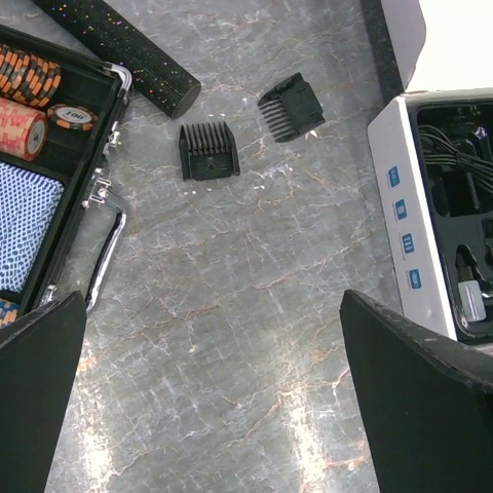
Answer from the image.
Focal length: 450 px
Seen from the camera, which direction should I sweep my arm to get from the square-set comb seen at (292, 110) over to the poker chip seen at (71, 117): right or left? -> left
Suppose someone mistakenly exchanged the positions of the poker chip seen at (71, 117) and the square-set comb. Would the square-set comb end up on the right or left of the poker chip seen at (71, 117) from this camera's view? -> left
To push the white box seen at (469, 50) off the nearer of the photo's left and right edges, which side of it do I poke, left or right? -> left
